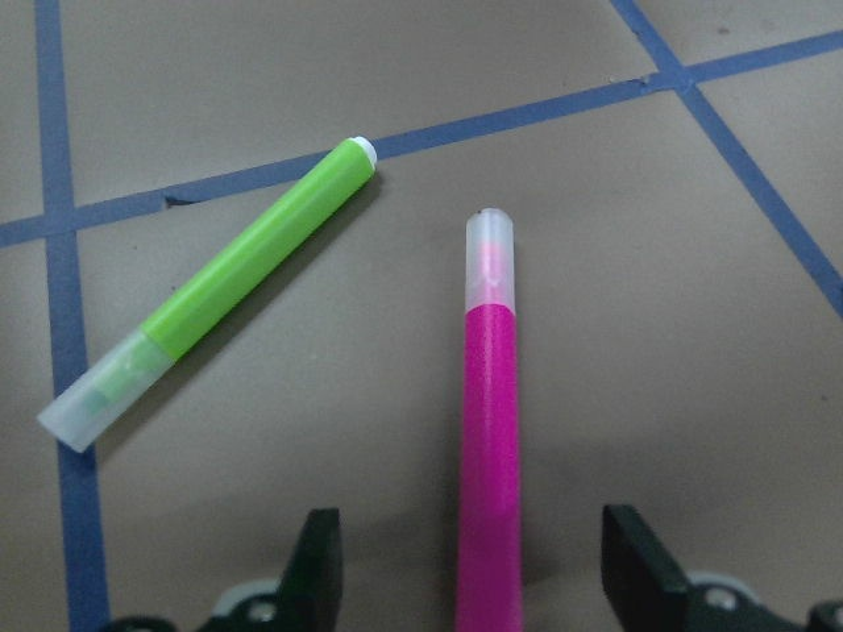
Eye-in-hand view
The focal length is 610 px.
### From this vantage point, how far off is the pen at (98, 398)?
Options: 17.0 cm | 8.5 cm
17.0 cm

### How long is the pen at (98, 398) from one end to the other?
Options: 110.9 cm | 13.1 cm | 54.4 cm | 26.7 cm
13.1 cm

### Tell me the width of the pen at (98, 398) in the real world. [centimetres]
1.5 cm

